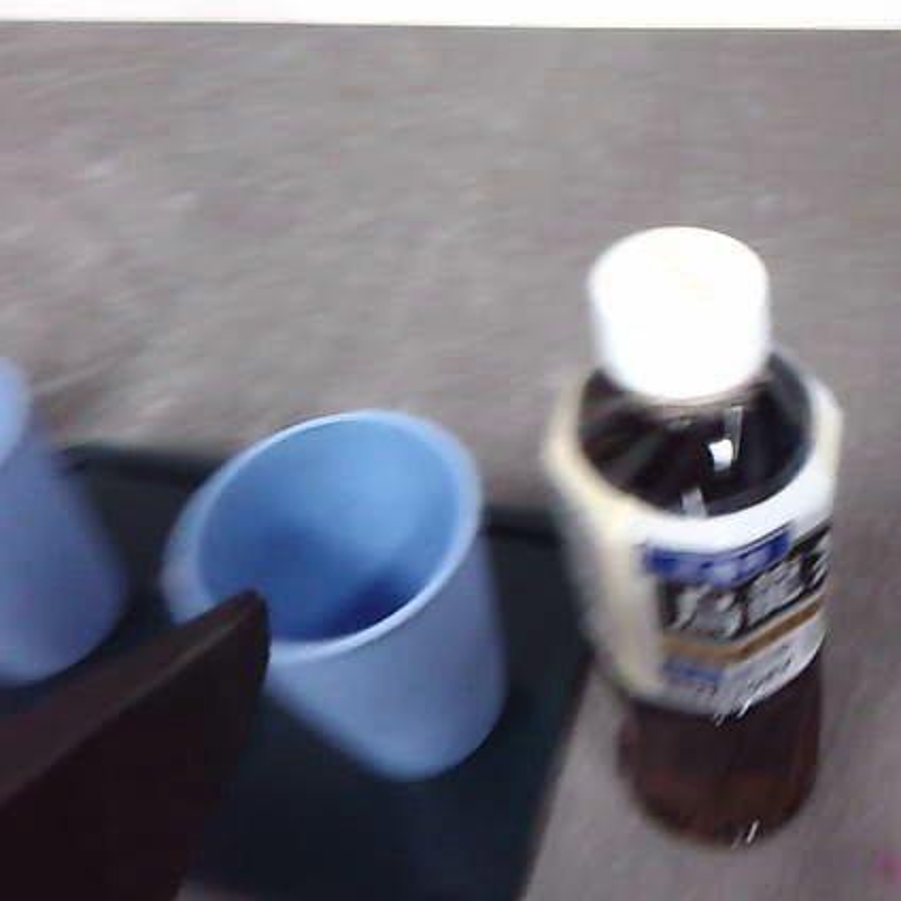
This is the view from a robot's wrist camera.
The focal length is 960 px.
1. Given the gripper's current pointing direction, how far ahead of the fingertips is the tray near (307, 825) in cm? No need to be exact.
14 cm
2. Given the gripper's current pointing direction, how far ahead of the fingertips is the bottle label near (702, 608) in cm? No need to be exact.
6 cm
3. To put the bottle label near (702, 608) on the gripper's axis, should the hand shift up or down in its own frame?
down
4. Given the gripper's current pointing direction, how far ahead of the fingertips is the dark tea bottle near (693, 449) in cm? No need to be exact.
6 cm
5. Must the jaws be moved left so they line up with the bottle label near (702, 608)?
no
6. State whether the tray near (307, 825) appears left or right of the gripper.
left
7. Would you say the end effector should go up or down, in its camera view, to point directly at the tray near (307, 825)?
down
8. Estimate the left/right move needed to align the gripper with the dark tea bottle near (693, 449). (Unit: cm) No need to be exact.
right by 2 cm
